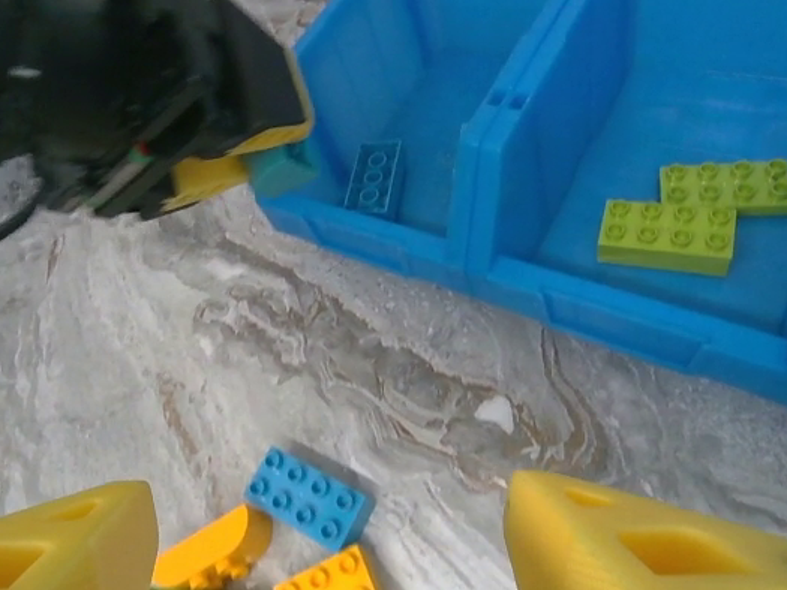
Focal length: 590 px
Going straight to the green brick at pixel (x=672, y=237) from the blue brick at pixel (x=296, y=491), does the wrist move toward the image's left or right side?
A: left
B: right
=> B
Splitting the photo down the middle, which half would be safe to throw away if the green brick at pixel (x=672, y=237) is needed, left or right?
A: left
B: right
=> A
